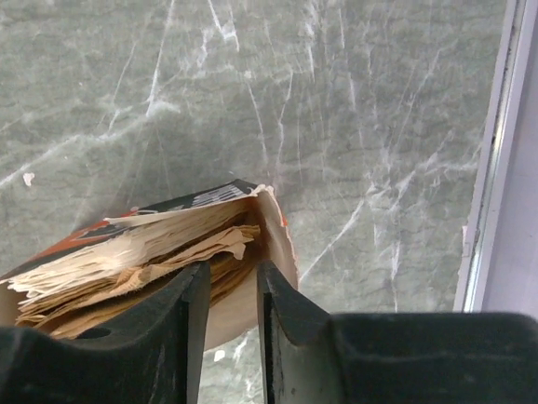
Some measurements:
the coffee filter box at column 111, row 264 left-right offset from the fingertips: 5.6 cm left
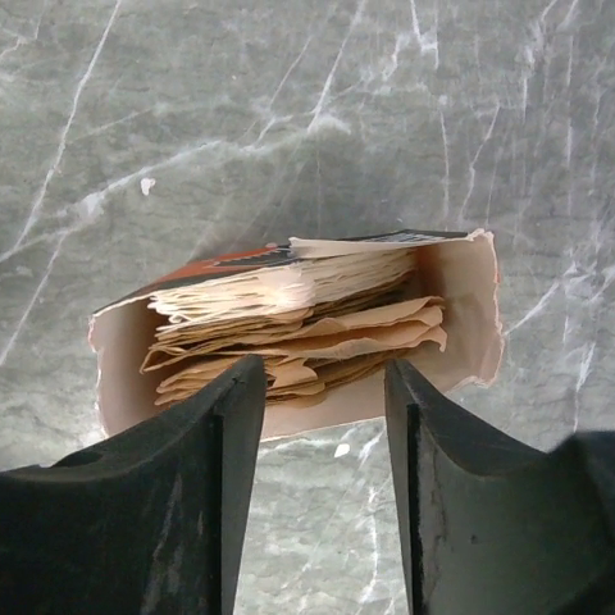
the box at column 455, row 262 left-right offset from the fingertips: 4.5 cm right
